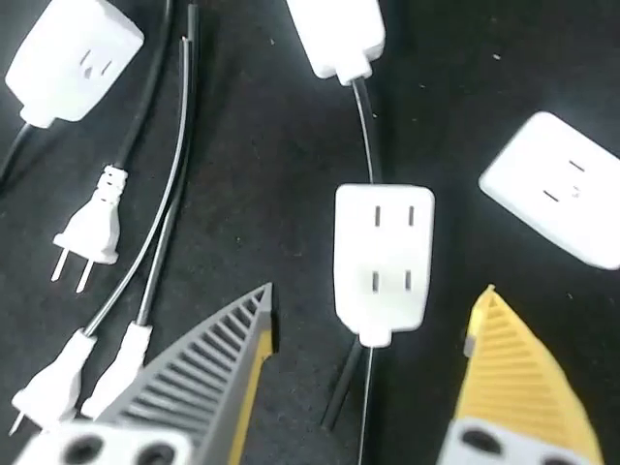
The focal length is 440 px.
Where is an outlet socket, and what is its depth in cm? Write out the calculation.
Location: (385, 243)
Edge pixels: (378, 347), (385, 185)
Apparent span = √((385 − 378)² + (347 − 185)²) = 162 px
Actual span ≈ 5.2 cm
Distance from the camera = focal length × actual span ÷ apparent span = 440 × 5.2 ÷ 162 = 14.1 cm
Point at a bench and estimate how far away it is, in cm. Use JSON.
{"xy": [243, 174], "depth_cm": 17.6}
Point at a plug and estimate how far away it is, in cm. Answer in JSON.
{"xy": [90, 232], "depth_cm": 17.6}
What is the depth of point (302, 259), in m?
0.172
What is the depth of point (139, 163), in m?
0.184
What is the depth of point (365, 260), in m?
0.138
